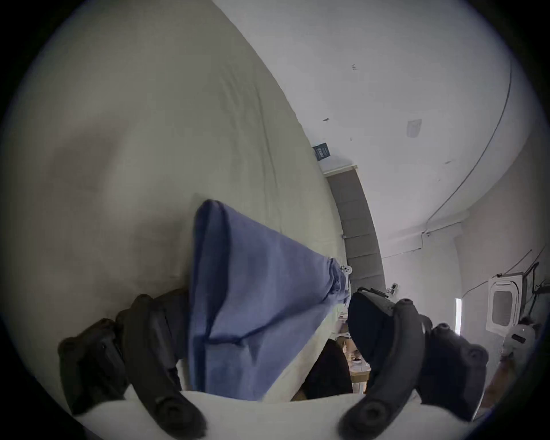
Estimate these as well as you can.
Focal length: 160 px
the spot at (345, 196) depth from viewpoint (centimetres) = 130
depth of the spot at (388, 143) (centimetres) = 113
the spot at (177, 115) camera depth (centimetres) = 13
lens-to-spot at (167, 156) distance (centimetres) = 12
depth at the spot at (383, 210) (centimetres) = 244
